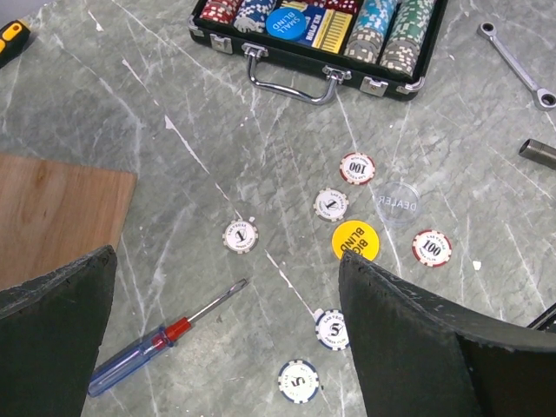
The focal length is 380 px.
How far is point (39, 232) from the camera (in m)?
0.428
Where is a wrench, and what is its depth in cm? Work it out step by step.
Position in the image: (546, 100)
Edges: (480, 25), (552, 108)
Span in the image = sqrt((552 - 480)^2 + (108 - 25)^2) = 110 px
True span ≈ 13.7 cm
Distance from the camera = focal length * true span / span in the image = 380 * 13.7 / 110 = 47.3 cm
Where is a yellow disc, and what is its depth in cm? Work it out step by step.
Position in the image: (354, 234)
Edges: (332, 238), (379, 241)
Span in the image = sqrt((379 - 332)^2 + (241 - 238)^2) = 47 px
True span ≈ 5.0 cm
Distance from the camera = focal length * true span / span in the image = 380 * 5.0 / 47 = 40.4 cm
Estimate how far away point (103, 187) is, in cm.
43.9
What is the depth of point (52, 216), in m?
0.433
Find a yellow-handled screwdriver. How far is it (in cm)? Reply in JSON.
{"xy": [9, 43], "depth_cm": 50.3}
